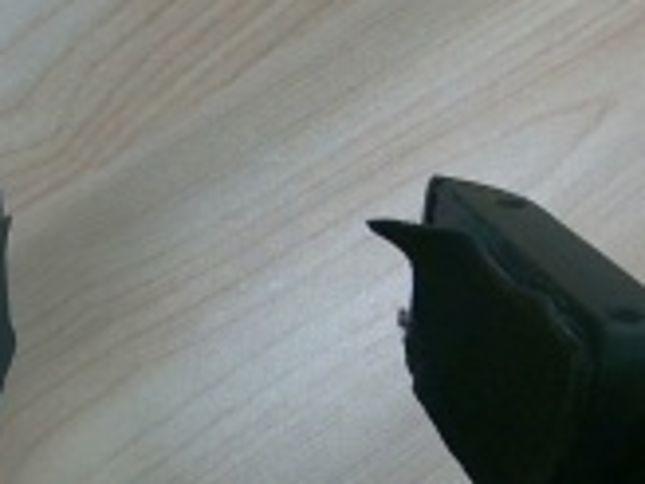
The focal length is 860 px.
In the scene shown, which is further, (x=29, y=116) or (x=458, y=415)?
(x=29, y=116)

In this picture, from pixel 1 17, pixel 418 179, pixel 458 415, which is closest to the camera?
pixel 458 415

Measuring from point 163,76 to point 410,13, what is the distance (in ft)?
0.181

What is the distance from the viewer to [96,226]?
0.541ft

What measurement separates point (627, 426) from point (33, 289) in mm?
113

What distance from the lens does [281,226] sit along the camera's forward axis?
6.98 inches

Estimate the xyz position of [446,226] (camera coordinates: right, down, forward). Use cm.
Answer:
(1.5, -0.2, 11.2)

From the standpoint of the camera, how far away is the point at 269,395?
6.88 inches

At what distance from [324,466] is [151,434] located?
3.7 cm

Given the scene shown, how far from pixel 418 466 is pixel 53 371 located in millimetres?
79

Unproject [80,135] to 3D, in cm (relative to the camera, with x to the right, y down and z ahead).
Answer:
(-4.8, -2.1, 16.5)

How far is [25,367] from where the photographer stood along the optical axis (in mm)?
159

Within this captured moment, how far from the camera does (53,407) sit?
0.160 m

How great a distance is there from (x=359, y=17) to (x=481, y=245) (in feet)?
0.319

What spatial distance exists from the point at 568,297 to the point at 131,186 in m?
0.102

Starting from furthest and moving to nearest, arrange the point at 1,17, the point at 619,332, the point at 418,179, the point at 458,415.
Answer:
the point at 418,179
the point at 1,17
the point at 458,415
the point at 619,332

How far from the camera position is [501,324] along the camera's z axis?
9.5cm

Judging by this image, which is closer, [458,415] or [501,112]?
[458,415]

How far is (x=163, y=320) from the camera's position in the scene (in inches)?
6.62

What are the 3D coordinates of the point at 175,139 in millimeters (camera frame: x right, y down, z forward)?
(-30, -21, 171)

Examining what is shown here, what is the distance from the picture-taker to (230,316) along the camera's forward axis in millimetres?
173

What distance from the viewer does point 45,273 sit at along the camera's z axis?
0.161 meters

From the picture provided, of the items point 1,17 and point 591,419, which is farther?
point 1,17
